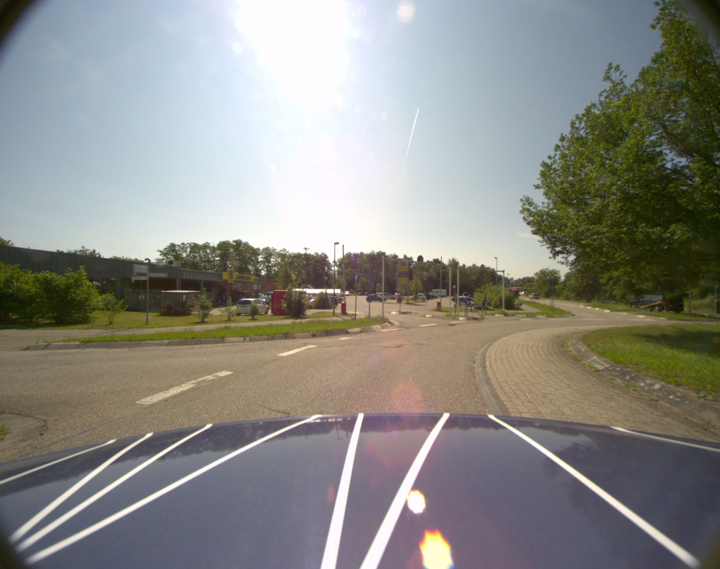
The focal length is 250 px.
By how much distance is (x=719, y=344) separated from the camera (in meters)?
7.16

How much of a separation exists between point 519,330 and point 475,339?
471cm

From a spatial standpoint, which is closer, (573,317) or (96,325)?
(96,325)

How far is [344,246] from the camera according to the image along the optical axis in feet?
71.6

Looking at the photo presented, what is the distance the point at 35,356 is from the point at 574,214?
17130mm

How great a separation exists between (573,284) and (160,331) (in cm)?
7019

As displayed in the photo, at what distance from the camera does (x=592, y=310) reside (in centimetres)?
3003

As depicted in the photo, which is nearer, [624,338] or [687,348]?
[687,348]

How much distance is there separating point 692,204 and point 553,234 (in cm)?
405

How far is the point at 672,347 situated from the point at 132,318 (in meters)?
27.4

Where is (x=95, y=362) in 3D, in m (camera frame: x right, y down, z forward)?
(-6.69, 1.89, 6.38)

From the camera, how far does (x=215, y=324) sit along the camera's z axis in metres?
15.2

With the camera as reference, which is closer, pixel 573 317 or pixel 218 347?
pixel 218 347

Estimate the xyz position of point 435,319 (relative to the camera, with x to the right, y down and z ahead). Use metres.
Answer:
(5.24, 2.29, 17.91)

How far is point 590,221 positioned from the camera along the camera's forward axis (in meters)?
7.65

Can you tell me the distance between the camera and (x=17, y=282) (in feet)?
44.1

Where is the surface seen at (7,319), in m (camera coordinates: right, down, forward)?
(-19.68, 1.81, 14.06)

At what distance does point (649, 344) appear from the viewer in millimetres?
7748

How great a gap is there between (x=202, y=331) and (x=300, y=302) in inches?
301

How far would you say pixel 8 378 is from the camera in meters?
5.20

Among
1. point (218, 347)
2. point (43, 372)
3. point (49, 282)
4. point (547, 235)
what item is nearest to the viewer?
point (43, 372)

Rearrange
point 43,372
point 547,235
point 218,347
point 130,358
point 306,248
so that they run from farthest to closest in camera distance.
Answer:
point 306,248, point 547,235, point 218,347, point 130,358, point 43,372

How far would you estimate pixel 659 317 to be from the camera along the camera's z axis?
19653 mm
